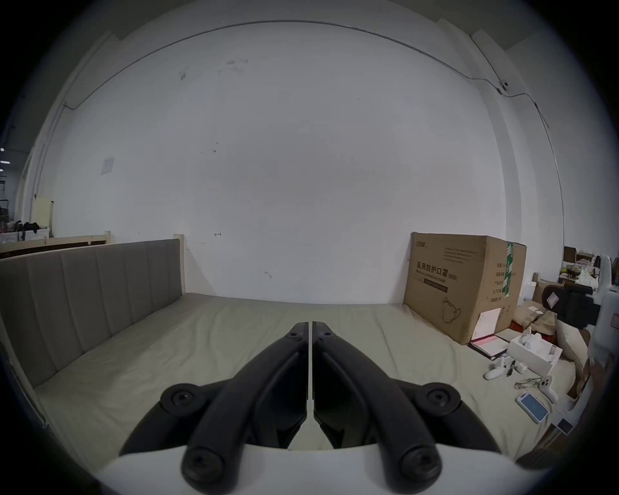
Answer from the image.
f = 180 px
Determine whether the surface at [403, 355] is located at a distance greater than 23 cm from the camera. yes
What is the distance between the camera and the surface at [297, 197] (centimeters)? about 105.4 cm
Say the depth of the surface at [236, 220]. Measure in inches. about 40.9 in
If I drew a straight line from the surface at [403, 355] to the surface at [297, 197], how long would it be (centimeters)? about 96.1 cm
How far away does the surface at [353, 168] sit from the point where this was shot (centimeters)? about 106.3 cm
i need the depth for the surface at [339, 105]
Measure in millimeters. about 1015 mm
